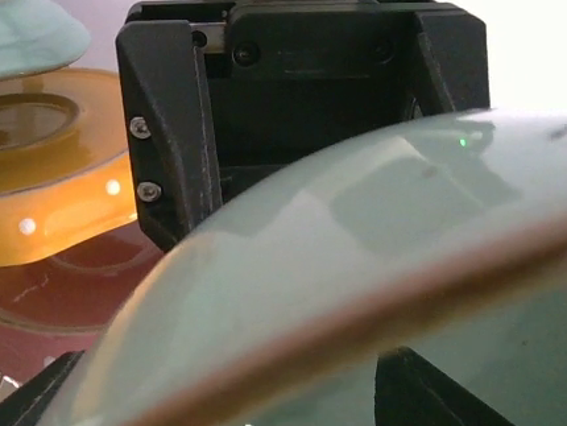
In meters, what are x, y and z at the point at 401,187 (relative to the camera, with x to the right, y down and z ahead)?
(0.017, -0.004, 0.078)

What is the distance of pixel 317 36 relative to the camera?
5.69 inches

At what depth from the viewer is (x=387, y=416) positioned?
0.092 metres

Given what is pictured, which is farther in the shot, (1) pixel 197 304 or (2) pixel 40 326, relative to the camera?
(2) pixel 40 326

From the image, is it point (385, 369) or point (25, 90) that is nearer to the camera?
point (385, 369)

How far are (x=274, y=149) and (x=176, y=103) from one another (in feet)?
0.178

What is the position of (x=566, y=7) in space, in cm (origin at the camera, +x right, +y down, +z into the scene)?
(32.5, -23.8, 61.4)

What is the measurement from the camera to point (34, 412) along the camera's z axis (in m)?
0.067

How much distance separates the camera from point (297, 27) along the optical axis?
0.466 ft

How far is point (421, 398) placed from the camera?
76 mm

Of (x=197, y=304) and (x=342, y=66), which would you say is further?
(x=342, y=66)

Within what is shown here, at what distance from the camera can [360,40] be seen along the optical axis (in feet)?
0.482

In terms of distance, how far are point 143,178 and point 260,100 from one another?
4.3 cm

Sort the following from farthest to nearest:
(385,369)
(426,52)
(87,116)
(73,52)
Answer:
(87,116) → (73,52) → (426,52) → (385,369)

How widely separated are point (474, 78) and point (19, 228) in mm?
173

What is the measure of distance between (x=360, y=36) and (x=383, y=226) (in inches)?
3.60

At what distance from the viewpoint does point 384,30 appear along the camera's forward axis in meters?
0.147

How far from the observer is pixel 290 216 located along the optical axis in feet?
0.246

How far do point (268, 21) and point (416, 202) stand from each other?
8.5 cm

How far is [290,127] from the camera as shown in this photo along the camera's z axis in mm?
164

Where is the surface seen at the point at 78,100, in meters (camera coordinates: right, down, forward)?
(-0.118, -0.064, 0.284)

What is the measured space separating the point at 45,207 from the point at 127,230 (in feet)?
0.366

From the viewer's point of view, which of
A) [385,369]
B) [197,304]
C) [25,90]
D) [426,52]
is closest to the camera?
[197,304]
